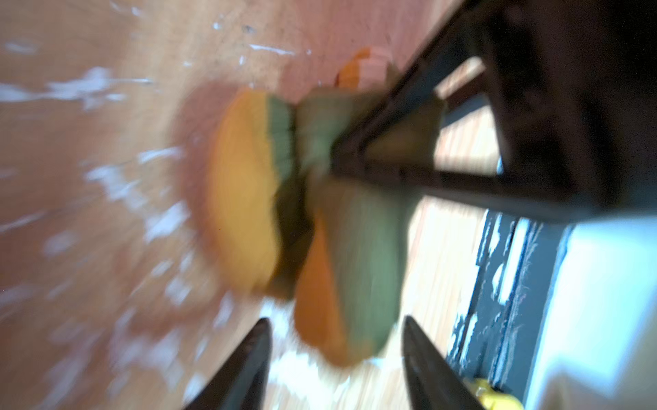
The distance from the camera to the point at (467,83) comes out to 9.1 cm.
A string stretched from the point at (107,379) to the point at (196,110) would measure 11.0 cm.
For the point at (426,355) versus the point at (107,379), closer to the camera is the point at (426,355).
